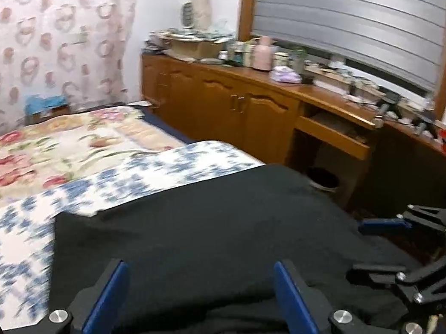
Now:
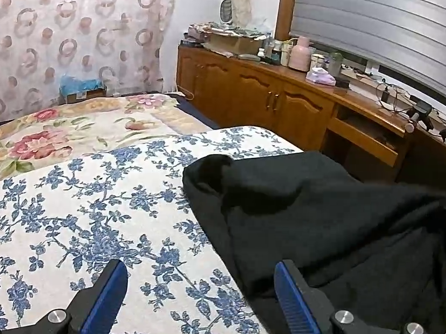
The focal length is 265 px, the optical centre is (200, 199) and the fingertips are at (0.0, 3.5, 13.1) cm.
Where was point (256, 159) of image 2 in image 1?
[212, 180]
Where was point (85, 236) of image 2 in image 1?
[38, 284]
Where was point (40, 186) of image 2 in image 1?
out of view
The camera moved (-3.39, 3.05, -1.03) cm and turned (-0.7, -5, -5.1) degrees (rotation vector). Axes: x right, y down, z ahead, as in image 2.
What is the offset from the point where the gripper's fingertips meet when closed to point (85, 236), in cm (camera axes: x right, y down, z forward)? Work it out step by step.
Match in image 1: (38, 284)
Lens distortion: too large to triangulate
Depth by eye ≈ 23.9 cm
Right of the camera ≈ -11.2 cm
Down from the camera ≈ 3.6 cm
From the fingertips = (right, down, depth) − fingertips = (-11.2, 3.6, 23.9) − (0.0, 3.5, 13.1) = (-11.2, 0.1, 10.8) cm
Is that point where the fingertips would close? no
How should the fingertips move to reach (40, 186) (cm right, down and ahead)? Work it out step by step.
Match in image 1: out of view, so can't triangulate
Depth by eye ≈ 29.1 cm
Right of the camera ≈ -20.3 cm
Down from the camera ≈ -1.7 cm
From the fingertips = (right, down, depth) − fingertips = (-20.3, -1.7, 29.1) − (0.0, 3.5, 13.1) = (-20.3, -5.2, 16.0) cm
Is that point where the fingertips would close? no
